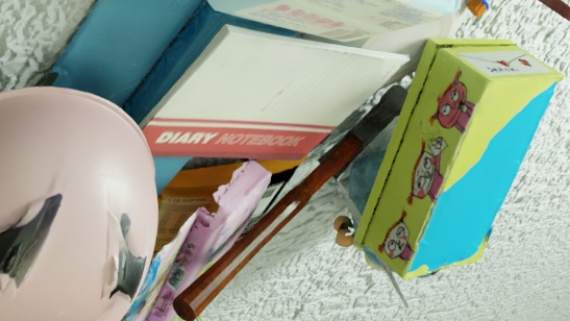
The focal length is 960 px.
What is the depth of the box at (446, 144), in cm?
90.0
